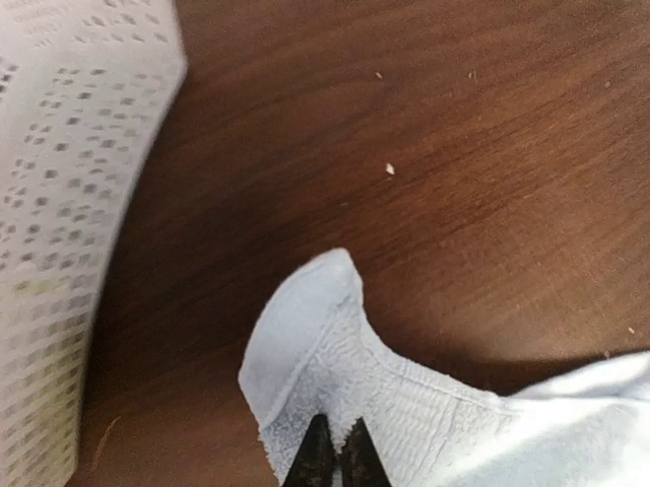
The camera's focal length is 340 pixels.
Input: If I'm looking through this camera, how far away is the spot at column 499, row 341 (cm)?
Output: 15.5 cm
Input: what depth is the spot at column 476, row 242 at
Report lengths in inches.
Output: 6.3 in
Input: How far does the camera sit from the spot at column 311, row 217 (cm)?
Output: 16.9 cm
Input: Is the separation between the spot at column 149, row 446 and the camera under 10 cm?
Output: no
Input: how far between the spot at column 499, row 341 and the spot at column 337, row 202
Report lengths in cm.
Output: 10.8 cm
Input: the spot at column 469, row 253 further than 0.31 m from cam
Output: no
